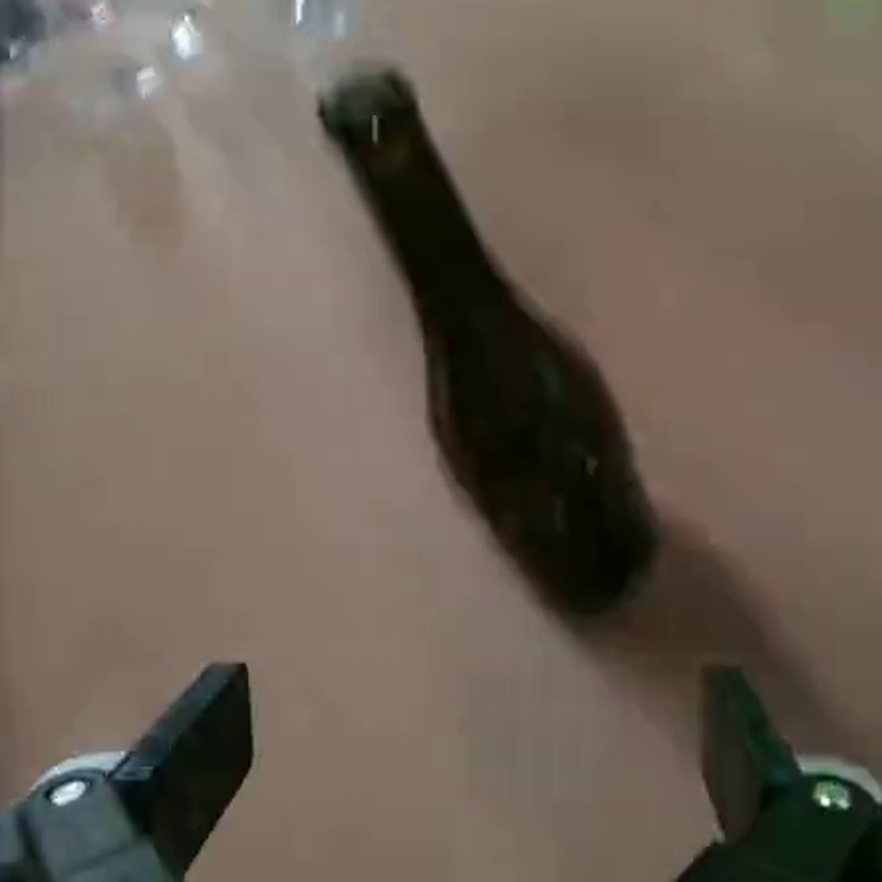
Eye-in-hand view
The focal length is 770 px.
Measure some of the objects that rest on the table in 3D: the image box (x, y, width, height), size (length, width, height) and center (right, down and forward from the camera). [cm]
1. brown glass bottle: [320, 70, 338, 542], [6.9, 6.5, 28.9], [3.5, -0.7, 33.0] cm

